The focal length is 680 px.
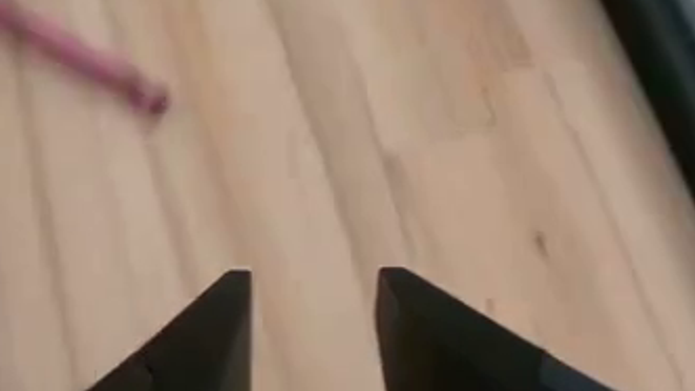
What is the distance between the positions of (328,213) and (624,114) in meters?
0.123

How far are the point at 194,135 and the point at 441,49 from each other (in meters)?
0.100

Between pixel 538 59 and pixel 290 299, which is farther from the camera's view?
pixel 538 59

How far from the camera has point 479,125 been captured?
10.07 inches

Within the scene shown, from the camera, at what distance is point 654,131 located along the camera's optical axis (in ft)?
0.895

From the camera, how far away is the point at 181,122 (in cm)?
22.8

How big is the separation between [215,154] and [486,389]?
171mm

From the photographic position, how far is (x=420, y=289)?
0.099 m

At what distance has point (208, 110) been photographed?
232mm

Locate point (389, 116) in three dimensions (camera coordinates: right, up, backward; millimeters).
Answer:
(14, 28, -248)

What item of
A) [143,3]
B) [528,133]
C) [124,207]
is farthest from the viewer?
[528,133]

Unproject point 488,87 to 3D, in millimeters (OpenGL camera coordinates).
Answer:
(51, 40, -261)

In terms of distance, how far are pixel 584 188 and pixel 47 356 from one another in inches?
7.59

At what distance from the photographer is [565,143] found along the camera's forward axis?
0.262 meters

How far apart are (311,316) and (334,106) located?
0.245 feet

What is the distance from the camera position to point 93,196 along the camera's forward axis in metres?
0.214

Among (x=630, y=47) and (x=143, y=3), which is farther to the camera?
(x=630, y=47)

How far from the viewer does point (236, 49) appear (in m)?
0.241

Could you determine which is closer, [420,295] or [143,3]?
[420,295]

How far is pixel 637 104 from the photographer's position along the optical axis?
27.5 cm

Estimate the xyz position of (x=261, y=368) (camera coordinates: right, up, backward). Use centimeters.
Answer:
(-2.7, -5.4, -21.2)

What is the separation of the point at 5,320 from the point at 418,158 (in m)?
0.147

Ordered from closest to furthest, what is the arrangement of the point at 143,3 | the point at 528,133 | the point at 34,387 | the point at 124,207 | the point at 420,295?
the point at 420,295, the point at 34,387, the point at 124,207, the point at 143,3, the point at 528,133
